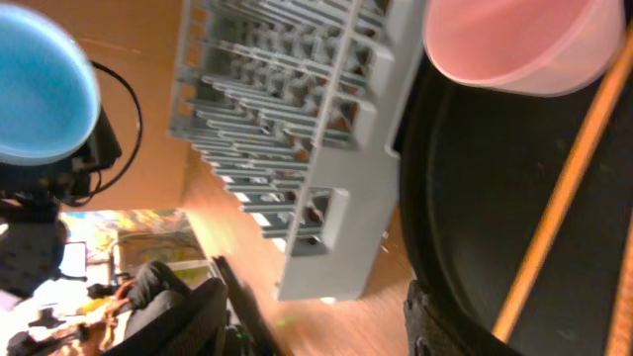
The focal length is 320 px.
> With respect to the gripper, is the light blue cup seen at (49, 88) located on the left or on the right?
left
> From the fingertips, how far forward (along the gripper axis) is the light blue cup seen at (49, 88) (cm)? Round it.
14
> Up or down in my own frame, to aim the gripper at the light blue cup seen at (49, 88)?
up
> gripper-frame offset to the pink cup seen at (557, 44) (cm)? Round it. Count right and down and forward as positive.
(10, -7, 7)
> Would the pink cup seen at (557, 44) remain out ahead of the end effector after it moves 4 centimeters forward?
yes
